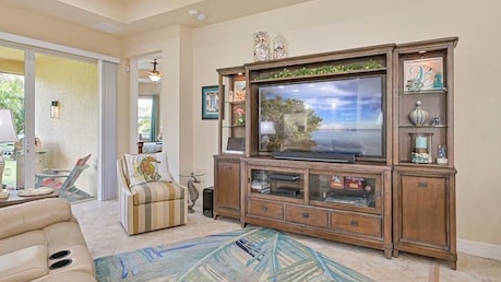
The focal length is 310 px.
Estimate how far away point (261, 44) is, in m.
4.098
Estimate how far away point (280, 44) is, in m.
4.027
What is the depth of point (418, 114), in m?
3.057
